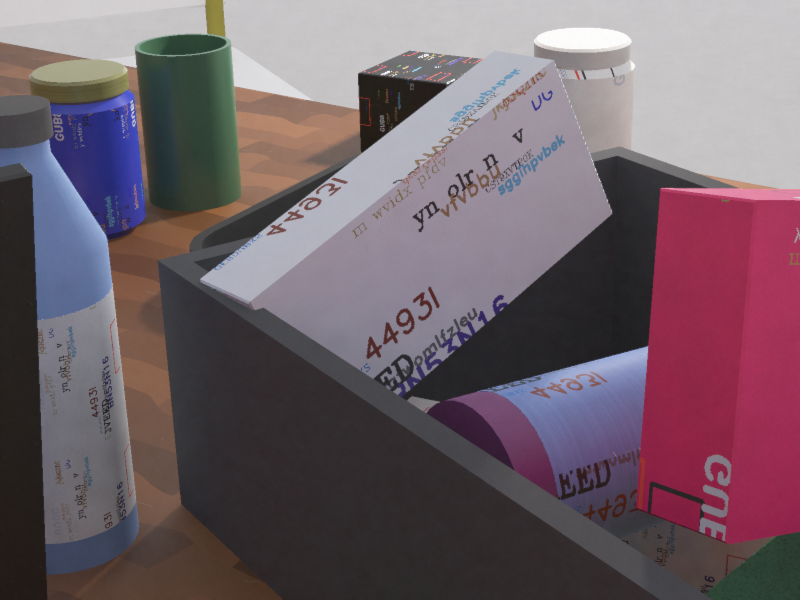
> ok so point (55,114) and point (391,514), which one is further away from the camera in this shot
Point (55,114) is farther.
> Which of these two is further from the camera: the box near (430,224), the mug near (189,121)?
The more distant is the mug.
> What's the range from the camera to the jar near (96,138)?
I'd say 38.4 inches.
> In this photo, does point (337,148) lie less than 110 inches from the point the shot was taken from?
Yep.
